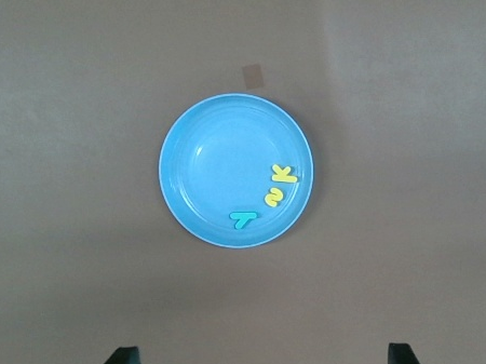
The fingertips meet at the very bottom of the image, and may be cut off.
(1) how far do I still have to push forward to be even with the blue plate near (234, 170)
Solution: 39.7 centimetres along the approach axis.
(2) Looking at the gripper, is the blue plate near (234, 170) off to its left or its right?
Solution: I'm going with left.
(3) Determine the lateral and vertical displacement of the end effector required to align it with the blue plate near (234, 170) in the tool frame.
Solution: It's 6.7 centimetres left and 6.0 centimetres up.
